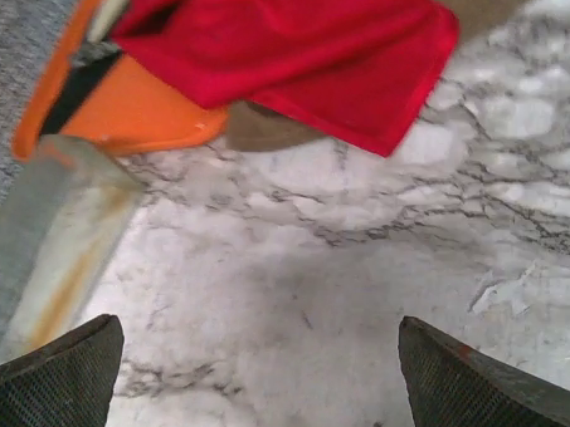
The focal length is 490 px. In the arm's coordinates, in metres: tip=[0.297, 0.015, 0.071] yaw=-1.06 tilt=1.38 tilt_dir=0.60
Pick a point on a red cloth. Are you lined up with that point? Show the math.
Red cloth: pixel (340, 45)
Where the gripper would land if lowered straight down: (321, 379)
Gap right in the image ~ 0.030 m
Gap up in the image ~ 0.156 m
Image right, in the arm's axes = (cos(yaw), sin(yaw)) = (cos(-1.06), sin(-1.06)) = (0.489, -0.872)
Image up, in the arm's axes = (-sin(yaw), cos(yaw)) = (0.872, 0.489)
Move = gap right * image right + gap up * image up = 0.030 * (0.489, -0.872) + 0.156 * (0.872, 0.489) = (0.151, 0.050) m
Goal = tip + move = (0.297, 0.015) + (0.151, 0.050) = (0.448, 0.065) m
Distance to move = sqrt(0.151**2 + 0.050**2) = 0.159 m
Lined up (within 0.02 m)? 0.159 >= 0.02, so no
